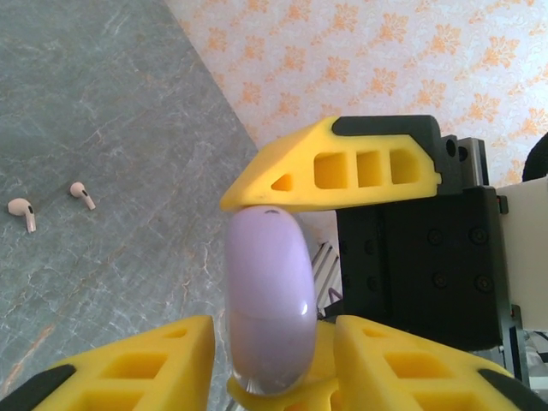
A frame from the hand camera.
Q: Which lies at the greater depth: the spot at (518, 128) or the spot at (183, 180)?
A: The spot at (518, 128)
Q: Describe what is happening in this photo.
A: A gripper with yellow fingers is holding a glossy, rounded lavender object that looks like an earbud case. Two pale pink earbuds lie on a grey marbled surface to the left. A white surface with an orange floral pattern is visible at the top right.
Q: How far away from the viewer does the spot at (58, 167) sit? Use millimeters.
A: 358 mm
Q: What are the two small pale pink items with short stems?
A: Wireless earbuds
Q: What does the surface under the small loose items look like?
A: Grey, marble-patterned surface
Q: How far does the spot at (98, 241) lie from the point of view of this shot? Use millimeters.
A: 355 mm
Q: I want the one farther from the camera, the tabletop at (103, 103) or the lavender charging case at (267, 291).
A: The tabletop
